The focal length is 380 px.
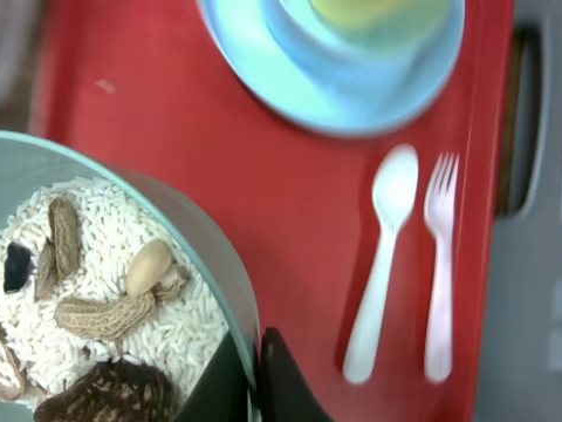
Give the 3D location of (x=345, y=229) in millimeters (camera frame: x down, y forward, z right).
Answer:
(12, 259, 43)

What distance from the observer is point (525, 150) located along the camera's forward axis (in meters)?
0.283

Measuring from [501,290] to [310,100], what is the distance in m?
0.195

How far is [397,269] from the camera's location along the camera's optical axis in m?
0.270

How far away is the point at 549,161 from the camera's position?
265 mm

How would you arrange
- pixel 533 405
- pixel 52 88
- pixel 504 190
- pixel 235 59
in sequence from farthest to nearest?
pixel 504 190, pixel 533 405, pixel 235 59, pixel 52 88

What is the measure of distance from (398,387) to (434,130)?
0.607ft

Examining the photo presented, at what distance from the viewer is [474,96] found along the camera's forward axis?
29.2cm

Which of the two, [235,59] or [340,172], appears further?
[340,172]

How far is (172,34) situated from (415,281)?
22.9cm

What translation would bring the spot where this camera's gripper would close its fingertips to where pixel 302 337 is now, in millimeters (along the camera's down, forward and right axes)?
(48, 153, 21)

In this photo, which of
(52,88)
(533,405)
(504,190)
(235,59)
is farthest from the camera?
(504,190)

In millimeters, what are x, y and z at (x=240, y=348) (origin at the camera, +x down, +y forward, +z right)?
(28, 77, -8)

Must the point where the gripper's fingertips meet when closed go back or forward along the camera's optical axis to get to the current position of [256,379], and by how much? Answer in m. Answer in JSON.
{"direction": "back", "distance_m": 0.020}

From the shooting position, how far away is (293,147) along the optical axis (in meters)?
0.248

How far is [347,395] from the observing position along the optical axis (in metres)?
0.258

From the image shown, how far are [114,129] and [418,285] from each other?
226 millimetres

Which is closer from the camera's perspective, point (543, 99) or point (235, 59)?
point (235, 59)

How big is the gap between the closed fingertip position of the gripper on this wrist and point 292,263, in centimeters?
15.2

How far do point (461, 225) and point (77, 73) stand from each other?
27.3 cm

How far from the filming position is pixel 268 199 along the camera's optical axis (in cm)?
24.2

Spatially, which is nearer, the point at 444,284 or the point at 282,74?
the point at 282,74

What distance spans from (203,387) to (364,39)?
216 mm

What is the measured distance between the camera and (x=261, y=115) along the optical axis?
0.794 feet

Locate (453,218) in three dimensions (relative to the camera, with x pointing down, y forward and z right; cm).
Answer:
(0.6, 28.3, 12.5)

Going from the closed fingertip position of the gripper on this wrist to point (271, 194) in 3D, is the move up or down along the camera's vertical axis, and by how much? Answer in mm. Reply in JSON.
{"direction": "up", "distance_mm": 45}

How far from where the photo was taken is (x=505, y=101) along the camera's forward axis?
0.950ft
